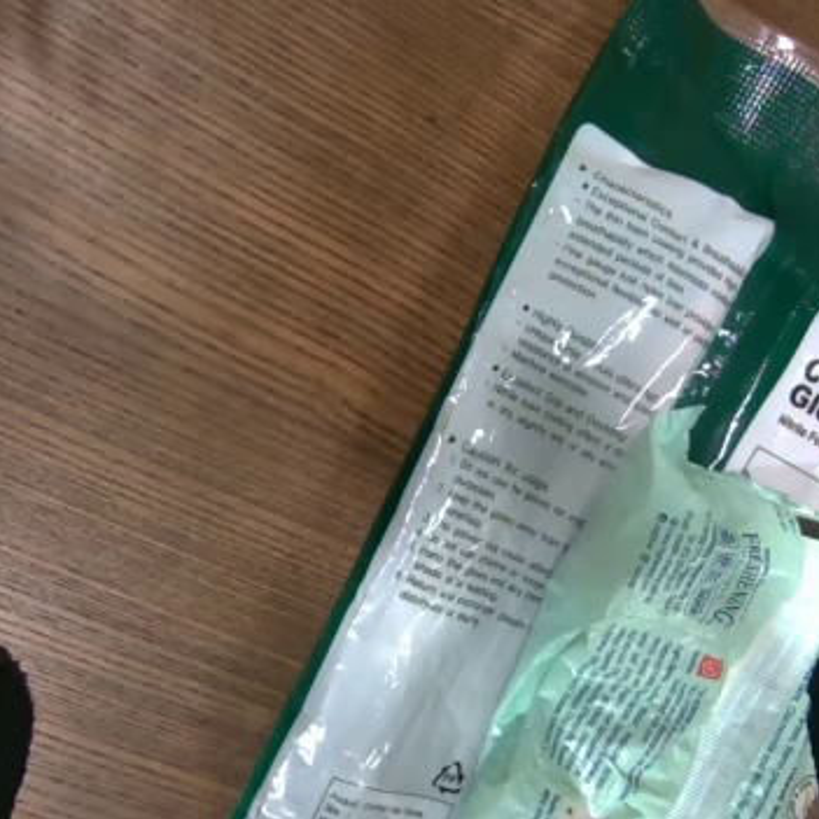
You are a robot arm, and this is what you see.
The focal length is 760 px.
end effector to the smaller pale packet axial	4.9 cm
the smaller pale packet horizontal offset from tool tip	5.7 cm right
